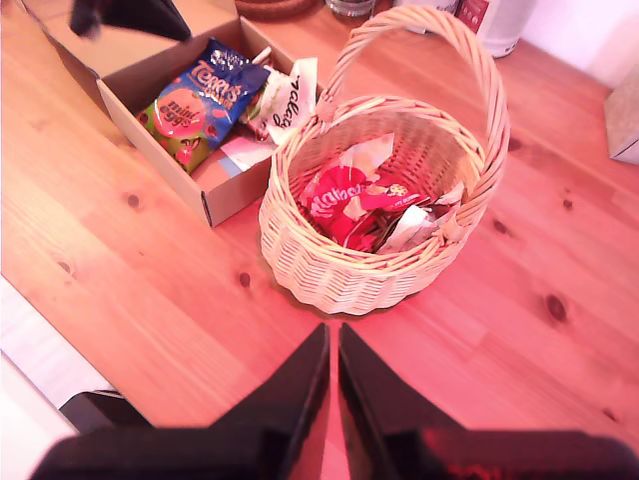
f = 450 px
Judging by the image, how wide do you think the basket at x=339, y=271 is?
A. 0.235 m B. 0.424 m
A. 0.235 m
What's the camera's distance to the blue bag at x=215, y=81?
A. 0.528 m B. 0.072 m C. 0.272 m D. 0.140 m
A. 0.528 m
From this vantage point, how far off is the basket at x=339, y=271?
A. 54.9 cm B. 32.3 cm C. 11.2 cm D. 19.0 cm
B. 32.3 cm
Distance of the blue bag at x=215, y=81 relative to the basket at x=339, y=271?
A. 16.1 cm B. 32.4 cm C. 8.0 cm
B. 32.4 cm
